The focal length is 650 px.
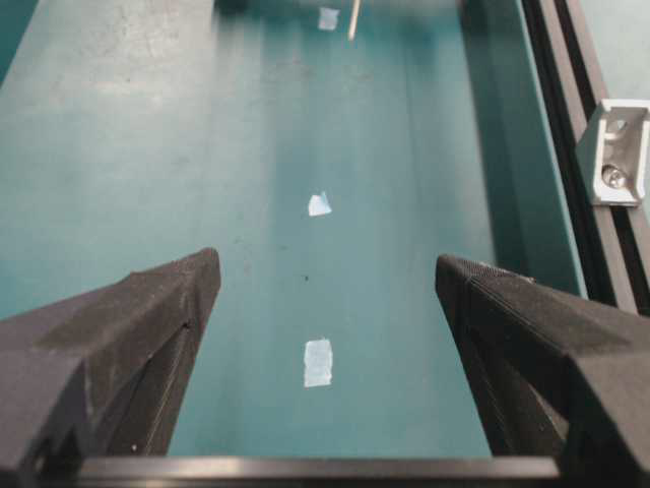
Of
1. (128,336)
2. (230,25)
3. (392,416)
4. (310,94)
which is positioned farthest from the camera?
(230,25)

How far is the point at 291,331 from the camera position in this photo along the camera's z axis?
0.798 ft

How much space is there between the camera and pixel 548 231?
0.272 metres

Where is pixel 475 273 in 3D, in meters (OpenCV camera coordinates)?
(0.035, 0.007, 0.141)

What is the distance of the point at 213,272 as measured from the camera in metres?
0.166

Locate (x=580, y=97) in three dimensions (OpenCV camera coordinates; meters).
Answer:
(0.115, -0.062, 0.277)

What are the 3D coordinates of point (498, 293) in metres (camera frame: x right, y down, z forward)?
(0.036, 0.010, 0.126)

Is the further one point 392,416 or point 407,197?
point 407,197

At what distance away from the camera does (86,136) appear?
293 mm

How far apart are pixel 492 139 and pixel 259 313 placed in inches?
5.45

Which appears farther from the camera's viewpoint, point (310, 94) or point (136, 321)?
point (310, 94)

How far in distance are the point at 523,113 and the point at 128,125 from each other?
0.613 ft

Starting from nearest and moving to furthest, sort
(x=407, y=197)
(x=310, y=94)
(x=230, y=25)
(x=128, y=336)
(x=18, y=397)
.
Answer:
(x=18, y=397), (x=128, y=336), (x=407, y=197), (x=310, y=94), (x=230, y=25)

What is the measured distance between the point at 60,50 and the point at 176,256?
0.141 metres

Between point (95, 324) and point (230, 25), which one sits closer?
point (95, 324)

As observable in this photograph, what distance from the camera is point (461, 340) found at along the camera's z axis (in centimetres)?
15.1

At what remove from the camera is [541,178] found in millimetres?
288

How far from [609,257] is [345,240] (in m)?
0.099

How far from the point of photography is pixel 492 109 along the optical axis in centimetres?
31.1

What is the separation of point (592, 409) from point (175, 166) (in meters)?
0.227

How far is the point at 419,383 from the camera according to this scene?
0.233m

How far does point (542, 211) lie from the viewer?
0.912 feet

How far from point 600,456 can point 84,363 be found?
0.073m
